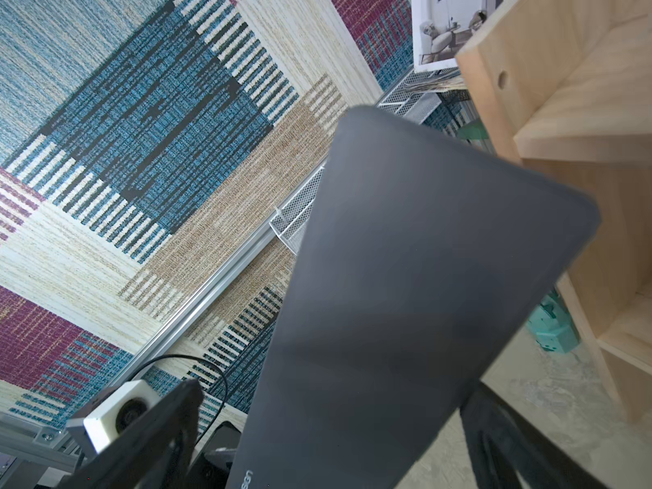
nearer of the surface at (506, 447) and the surface at (315, 169) ... The surface at (506, 447).
depth at the surface at (195, 119) ... 17.9 inches.
the surface at (118, 425) distance from lens ... 6.7 inches.
spatial distance the surface at (569, 373) to the surface at (118, 425) ... 21.8 inches.
depth of the surface at (109, 136) ... 16.6 inches.
the surface at (569, 373) distance from lens ... 16.1 inches.
